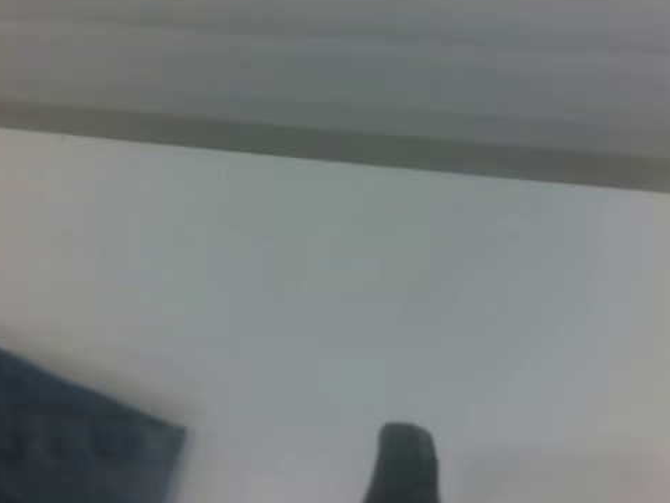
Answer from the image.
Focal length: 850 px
Which one is closer to the lens, the spot at (21, 472) or the surface at (445, 196), in this image? Answer: spot at (21, 472)
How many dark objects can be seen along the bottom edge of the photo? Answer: There are two dark objects along the bottom edge.
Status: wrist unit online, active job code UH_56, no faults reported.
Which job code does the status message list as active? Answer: The active job code is UH_56.
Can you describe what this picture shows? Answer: A blurry close view of a plain white surface with a grey band across the top, a dark blue-grey item in the lower left corner and a dark rounded tip at the bottom.
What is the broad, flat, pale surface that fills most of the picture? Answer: A white tabletop
Find the depth of the surface at (445, 146). I need it in centimeters. Answer: 69.2
